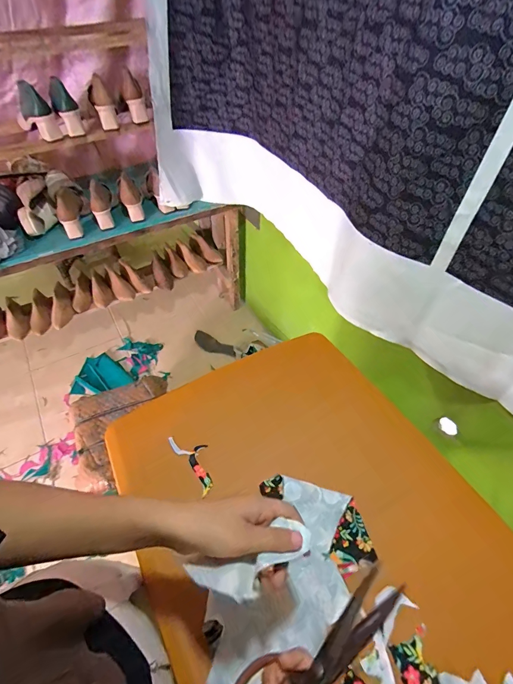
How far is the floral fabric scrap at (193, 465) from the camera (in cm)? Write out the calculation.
Edge pixels: (169, 437), (207, 494)
Physical size: about 11.2 cm
Apparent size = sqrt((207 - 169)^2 + (494 - 437)^2) = 69 px
Focal length: about 340 px
Distance from the camera = focal length * physical size / apparent size = 340 * 11.2 / 69 = 55.2 cm
